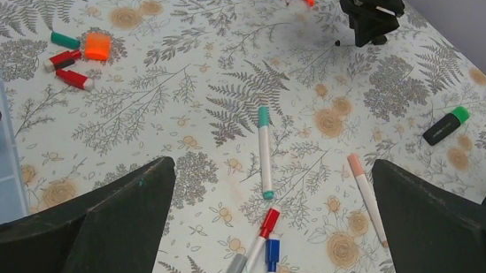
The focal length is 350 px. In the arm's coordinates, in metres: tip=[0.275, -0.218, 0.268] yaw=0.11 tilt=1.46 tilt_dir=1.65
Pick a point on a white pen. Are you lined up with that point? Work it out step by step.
White pen: pixel (358, 178)
Where the gripper would land if lowered straight down: (197, 269)
Error right in the image ≈ 0.193 m
Error up in the image ≈ 0.124 m
Image right, in the arm's axes = (cos(yaw), sin(yaw)) = (cos(0.11), sin(0.11)) = (0.994, 0.110)
Image up, in the arm's axes = (-sin(yaw), cos(yaw)) = (-0.110, 0.994)
Move = error right * image right + error up * image up = 0.193 * (0.994, 0.110) + 0.124 * (-0.110, 0.994) = (0.178, 0.144) m
Goal = tip + move = (0.275, -0.218) + (0.178, 0.144) = (0.453, -0.074) m
Distance to move = sqrt(0.178^2 + 0.144^2) = 0.229 m
Lined up (within 0.02 m)? 0.229 >= 0.02, so no
